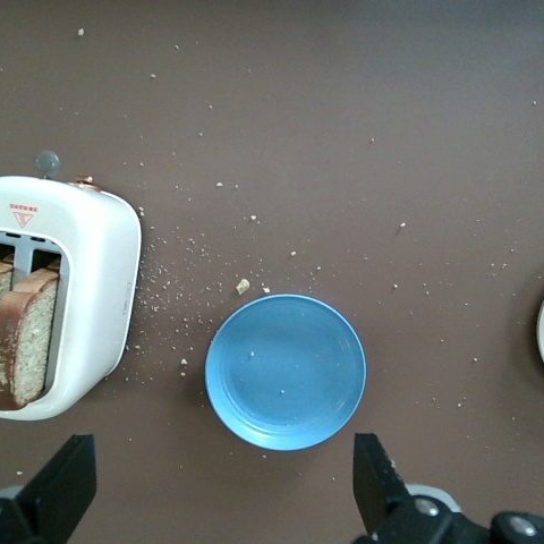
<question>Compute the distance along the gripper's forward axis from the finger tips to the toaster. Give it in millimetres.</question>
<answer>223mm</answer>
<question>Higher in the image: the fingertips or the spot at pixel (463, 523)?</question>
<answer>the fingertips</answer>
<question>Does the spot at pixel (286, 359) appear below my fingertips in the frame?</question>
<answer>no</answer>
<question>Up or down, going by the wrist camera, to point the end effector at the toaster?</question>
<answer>up</answer>
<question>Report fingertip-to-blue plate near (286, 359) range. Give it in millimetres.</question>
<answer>396mm</answer>
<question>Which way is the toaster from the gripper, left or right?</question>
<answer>left</answer>
